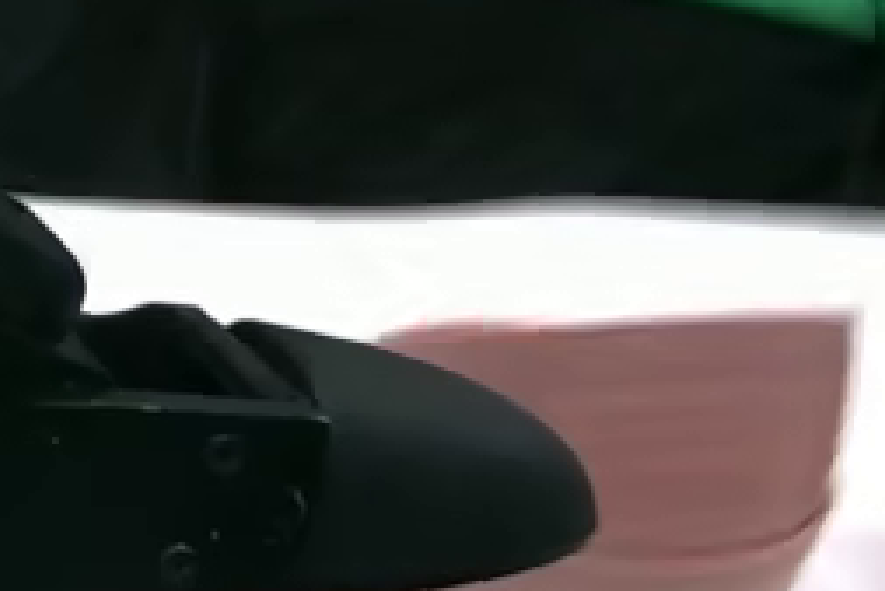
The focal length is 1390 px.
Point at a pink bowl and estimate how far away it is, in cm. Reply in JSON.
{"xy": [701, 421], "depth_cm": 28.3}
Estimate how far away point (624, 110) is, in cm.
100.4
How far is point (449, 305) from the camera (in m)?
0.56
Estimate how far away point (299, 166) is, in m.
1.00
